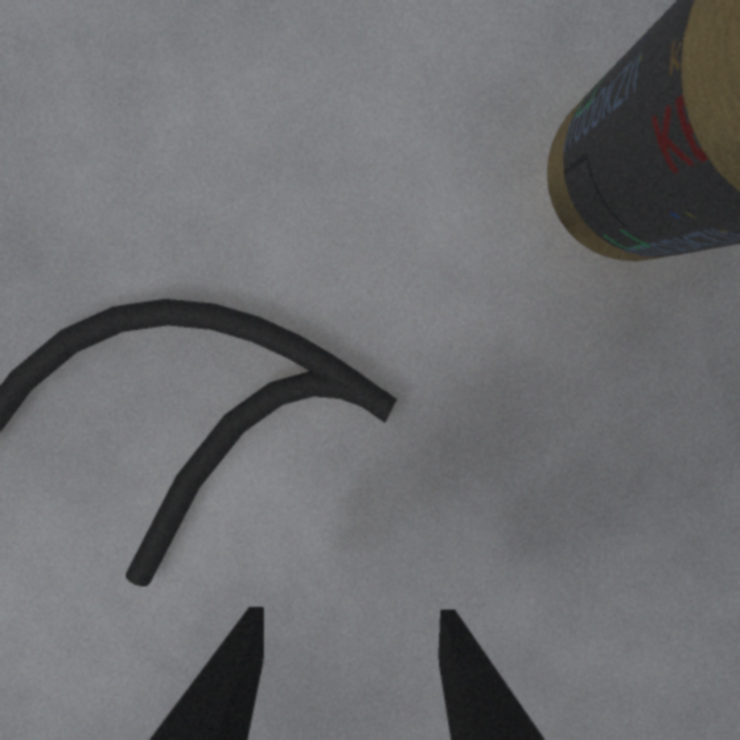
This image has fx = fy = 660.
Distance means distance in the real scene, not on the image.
Input: Distance from the spot at (683, 173) to the spot at (383, 444)? Roughly is fine.
Output: approximately 10 centimeters
Input: How far into the scene is the spot at (258, 584), counting from the camera? Roughly is fine.
Output: approximately 18 centimeters
Input: does the spot at (516, 448) exceed 40 centimeters in distance from the camera
Yes or no?
Output: no
Input: What's the camera's distance to the spot at (683, 173)? Roughly is fine.
Output: approximately 10 centimeters
Input: How far is the spot at (555, 103) from where the picture was taken? Roughly is fine.
Output: approximately 16 centimeters
Input: For this image, is the spot at (383, 444) less than 30 centimeters away from the camera? Yes or no?
Output: yes
Input: Compute the depth of the spot at (381, 72) in camera coordinates. Roughly is fine.
Output: approximately 16 centimeters
